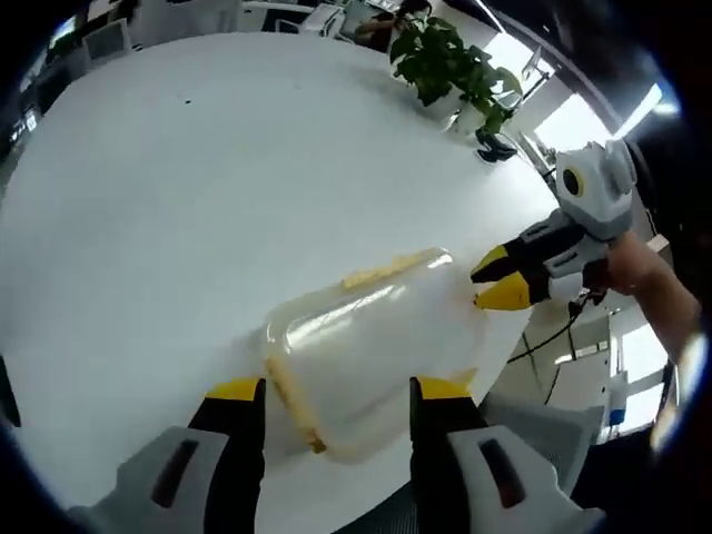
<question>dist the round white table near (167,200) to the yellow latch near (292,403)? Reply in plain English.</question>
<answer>Approximately 230 mm.</answer>
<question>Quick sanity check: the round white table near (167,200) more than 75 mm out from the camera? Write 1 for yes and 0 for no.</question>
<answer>1</answer>
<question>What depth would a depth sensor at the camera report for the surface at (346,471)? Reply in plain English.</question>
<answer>The camera is 153 mm from the surface at (346,471).</answer>
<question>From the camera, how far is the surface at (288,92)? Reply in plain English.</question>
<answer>About 318 mm.</answer>
